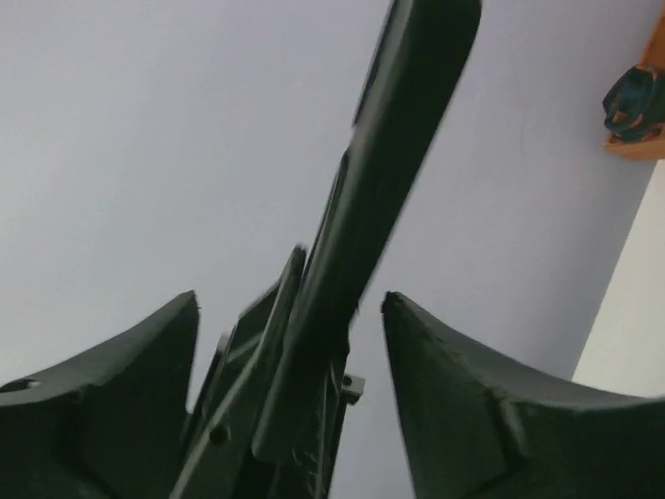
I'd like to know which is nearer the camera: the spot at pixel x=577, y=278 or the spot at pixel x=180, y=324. the spot at pixel x=180, y=324
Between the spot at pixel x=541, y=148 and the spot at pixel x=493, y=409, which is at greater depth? the spot at pixel x=541, y=148
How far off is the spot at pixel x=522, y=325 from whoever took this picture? 24.9 inches
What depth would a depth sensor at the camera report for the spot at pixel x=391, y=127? 3.7 inches
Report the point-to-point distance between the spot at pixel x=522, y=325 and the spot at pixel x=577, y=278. 3.7 inches
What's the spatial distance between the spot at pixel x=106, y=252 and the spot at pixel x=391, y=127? 22.0 inches
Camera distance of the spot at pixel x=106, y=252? 22.0 inches
